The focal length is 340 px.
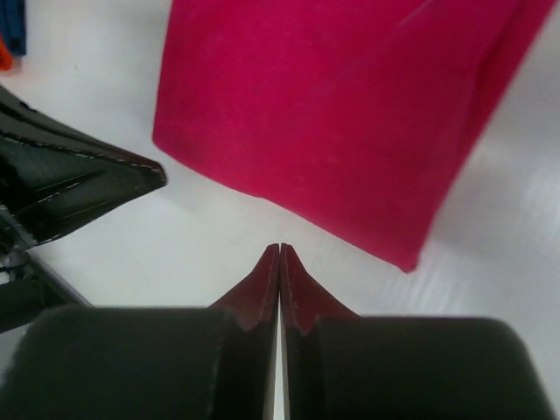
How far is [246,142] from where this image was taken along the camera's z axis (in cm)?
24.9

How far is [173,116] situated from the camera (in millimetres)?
281

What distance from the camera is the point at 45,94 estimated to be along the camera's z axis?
0.417 meters

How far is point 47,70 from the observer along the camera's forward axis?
406 millimetres

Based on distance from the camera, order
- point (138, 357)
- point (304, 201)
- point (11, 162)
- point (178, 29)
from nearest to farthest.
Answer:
point (138, 357), point (11, 162), point (304, 201), point (178, 29)

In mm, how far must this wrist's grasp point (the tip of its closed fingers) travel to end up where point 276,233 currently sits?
106

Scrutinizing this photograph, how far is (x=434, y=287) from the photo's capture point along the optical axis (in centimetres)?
20.0

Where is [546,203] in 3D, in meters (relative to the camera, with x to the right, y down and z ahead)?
(0.129, -0.005, 0.164)

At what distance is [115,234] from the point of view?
0.374 metres

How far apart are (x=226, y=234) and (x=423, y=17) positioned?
0.658 feet

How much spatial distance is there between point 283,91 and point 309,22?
0.144 ft

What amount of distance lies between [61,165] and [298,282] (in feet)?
0.514

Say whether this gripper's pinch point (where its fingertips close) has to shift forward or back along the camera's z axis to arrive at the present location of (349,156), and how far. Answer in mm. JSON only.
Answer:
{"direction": "forward", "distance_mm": 59}

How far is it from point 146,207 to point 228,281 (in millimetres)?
119

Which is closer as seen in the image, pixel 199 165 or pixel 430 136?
pixel 430 136

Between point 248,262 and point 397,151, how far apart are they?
143 millimetres

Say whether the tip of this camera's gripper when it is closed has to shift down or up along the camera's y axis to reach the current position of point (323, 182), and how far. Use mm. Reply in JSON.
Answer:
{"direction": "up", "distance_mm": 38}

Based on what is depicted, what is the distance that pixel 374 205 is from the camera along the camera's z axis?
20.4 cm

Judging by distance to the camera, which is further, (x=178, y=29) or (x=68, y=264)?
(x=68, y=264)

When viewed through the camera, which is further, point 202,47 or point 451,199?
point 202,47

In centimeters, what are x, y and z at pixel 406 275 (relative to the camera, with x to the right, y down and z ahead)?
(7.6, 3.7, 20.7)

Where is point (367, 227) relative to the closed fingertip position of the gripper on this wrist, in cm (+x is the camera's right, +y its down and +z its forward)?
(5.4, -0.9, 6.0)

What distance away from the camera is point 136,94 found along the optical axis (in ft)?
1.051

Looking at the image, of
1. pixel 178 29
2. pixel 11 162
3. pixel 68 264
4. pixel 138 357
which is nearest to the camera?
pixel 138 357

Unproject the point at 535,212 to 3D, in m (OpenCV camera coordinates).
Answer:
(0.126, -0.001, 0.167)

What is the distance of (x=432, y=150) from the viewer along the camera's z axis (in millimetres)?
182

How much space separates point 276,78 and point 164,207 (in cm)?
16.4
